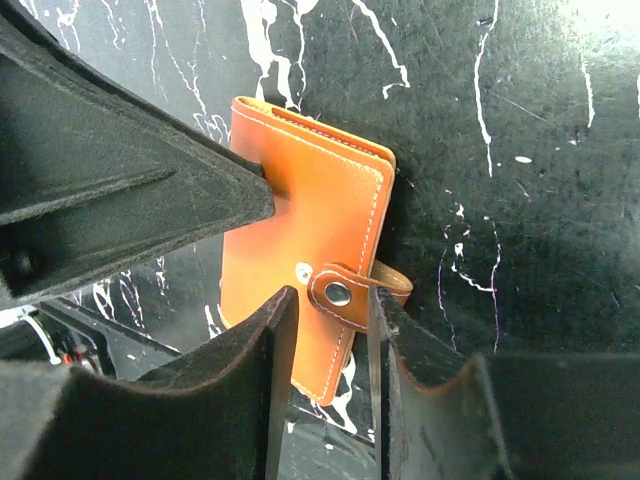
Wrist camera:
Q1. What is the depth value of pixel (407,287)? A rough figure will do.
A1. roughly 16cm

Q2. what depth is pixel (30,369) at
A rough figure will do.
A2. roughly 4cm

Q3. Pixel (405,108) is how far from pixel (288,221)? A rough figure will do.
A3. roughly 6cm

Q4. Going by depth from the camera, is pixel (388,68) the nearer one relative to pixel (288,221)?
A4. yes

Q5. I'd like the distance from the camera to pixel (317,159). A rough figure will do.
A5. roughly 15cm

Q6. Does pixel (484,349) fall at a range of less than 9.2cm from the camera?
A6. no

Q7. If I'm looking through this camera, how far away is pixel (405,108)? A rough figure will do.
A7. roughly 14cm

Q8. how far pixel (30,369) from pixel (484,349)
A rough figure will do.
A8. roughly 14cm

